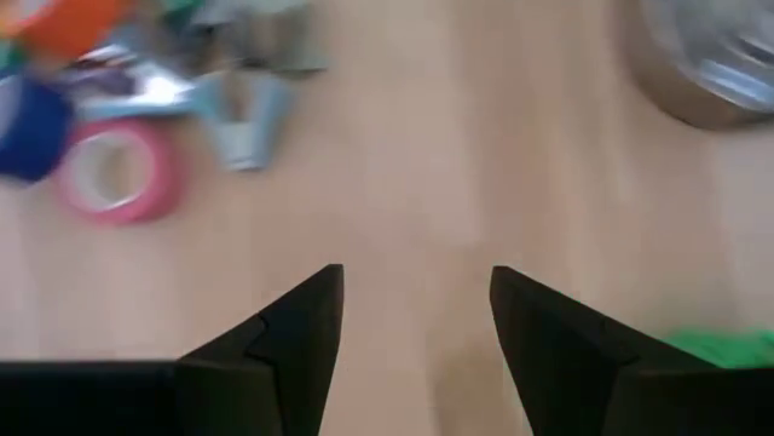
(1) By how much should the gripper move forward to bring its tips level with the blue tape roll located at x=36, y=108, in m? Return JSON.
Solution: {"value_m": 0.112}
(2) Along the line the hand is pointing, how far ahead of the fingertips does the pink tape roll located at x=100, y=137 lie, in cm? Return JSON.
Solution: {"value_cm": 12.5}
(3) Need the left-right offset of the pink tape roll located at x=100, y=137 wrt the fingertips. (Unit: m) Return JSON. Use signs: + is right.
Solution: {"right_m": -0.171}
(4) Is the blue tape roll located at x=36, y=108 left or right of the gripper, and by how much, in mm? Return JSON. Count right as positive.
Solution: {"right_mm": -191}
